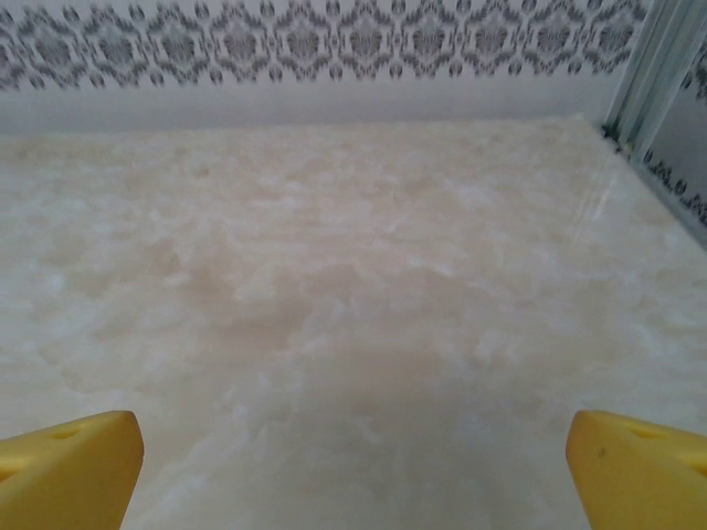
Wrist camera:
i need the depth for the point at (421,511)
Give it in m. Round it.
Around 0.18 m.
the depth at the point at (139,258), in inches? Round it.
Somewhere near 12 in.
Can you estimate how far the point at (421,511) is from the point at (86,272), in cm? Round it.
Roughly 26 cm.
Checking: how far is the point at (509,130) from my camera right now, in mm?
Maybe 429 mm.
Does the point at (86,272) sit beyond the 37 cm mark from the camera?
No
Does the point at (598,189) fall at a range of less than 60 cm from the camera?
Yes
